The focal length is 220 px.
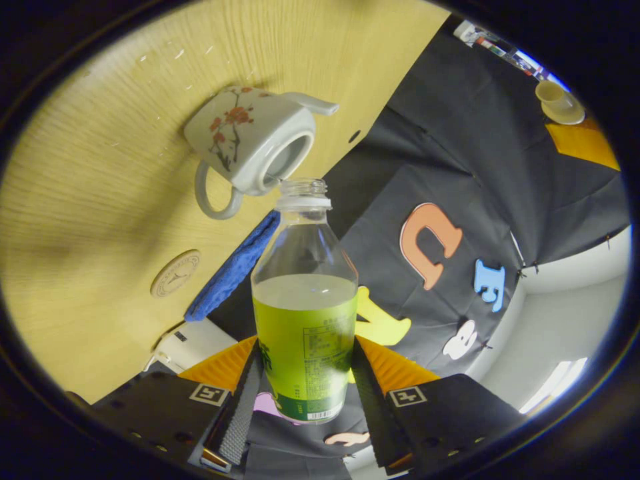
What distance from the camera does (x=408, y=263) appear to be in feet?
2.476

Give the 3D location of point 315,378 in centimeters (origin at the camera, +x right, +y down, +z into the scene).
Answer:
(-0.2, 8.6, 9.4)

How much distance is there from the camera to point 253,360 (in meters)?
0.094

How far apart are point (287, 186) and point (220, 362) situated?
0.115 m

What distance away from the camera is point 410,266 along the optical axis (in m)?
0.756

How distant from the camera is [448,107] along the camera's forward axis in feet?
1.897

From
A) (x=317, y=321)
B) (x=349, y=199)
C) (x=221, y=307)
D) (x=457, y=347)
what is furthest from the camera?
(x=457, y=347)

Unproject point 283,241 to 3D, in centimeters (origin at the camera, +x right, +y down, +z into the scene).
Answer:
(-1.8, 0.1, 10.7)

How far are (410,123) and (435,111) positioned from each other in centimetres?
15.3

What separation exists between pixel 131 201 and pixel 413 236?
82.9cm

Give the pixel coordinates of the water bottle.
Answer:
[304, 293]

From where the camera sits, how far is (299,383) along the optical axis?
0.093m

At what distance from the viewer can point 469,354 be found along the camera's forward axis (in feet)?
2.738

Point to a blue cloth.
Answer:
(233, 267)

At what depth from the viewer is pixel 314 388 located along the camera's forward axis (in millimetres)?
95

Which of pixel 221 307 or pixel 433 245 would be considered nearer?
pixel 221 307

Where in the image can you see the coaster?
(175, 273)

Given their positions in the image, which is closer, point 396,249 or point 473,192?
point 396,249

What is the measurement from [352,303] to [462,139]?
40.76 inches

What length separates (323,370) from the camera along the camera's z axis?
9.4 centimetres
